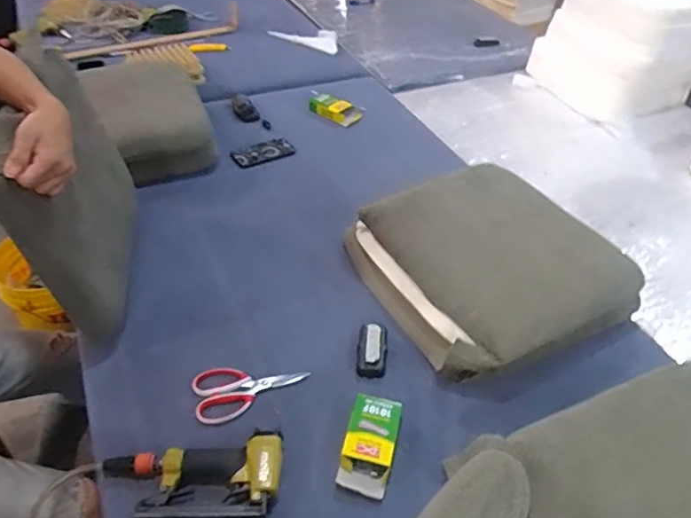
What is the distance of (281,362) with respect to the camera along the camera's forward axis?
1016 millimetres

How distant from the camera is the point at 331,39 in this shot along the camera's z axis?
2242mm

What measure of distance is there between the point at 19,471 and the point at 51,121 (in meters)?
0.597

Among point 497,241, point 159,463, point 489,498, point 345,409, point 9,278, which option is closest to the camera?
point 489,498

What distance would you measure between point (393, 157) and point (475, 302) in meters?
0.730

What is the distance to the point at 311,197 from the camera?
4.763 feet

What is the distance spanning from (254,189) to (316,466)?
75.5 cm

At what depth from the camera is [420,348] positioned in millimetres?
1053

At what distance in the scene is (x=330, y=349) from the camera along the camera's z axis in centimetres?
104.1

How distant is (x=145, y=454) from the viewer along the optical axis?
2.814 feet

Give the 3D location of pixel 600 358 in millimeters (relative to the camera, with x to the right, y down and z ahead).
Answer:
(466, 182, 1052)

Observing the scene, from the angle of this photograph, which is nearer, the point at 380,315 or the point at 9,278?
the point at 380,315

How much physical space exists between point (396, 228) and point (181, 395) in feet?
1.701

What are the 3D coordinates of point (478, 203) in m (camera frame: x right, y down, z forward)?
(0.276, -0.115, 1.178)

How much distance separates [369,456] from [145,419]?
36.9 cm

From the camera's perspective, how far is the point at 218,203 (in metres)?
1.334

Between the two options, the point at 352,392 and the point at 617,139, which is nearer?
the point at 352,392

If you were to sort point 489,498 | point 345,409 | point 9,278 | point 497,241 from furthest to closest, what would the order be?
point 9,278
point 497,241
point 345,409
point 489,498

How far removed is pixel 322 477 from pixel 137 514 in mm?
268

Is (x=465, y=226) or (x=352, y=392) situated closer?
(x=352, y=392)

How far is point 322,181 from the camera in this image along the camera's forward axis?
5.017 ft

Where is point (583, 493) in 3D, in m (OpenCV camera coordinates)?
(0.313, 0.309, 0.762)

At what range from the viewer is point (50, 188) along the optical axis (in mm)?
806
